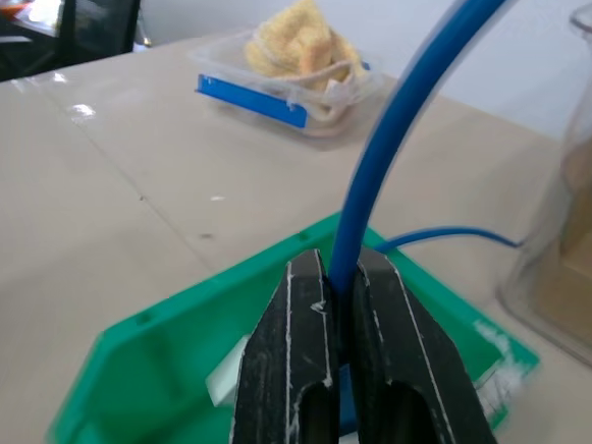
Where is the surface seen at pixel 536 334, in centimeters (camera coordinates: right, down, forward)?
(16.4, 7.7, 27.4)

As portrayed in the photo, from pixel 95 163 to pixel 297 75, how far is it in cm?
23.3

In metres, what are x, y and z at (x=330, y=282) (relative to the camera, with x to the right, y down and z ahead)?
(0.007, 0.012, 0.078)

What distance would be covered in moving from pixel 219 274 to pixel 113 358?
0.06 meters

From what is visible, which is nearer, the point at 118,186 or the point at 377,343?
the point at 377,343

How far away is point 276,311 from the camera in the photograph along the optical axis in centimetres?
7.0

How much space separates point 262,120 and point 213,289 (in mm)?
329

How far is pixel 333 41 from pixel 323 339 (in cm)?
42.2

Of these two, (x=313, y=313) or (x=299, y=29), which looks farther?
(x=299, y=29)

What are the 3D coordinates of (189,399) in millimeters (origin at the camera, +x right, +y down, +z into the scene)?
(-55, 92, 207)

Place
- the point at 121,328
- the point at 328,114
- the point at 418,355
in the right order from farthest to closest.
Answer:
the point at 328,114
the point at 121,328
the point at 418,355

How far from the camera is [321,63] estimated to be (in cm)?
42.5

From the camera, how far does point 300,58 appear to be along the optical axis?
429 millimetres

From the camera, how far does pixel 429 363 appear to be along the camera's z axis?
0.06 m

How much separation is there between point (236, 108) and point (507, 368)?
42.3cm

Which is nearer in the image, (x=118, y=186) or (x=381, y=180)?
(x=381, y=180)

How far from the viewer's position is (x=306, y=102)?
414mm

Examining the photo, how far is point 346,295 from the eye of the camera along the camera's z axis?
0.257 feet

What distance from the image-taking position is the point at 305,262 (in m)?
0.08

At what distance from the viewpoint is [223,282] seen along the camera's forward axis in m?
0.19

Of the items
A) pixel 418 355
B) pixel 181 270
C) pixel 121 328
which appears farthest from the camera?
pixel 181 270

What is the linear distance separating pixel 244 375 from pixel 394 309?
2.7cm

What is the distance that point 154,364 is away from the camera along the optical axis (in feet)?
0.60
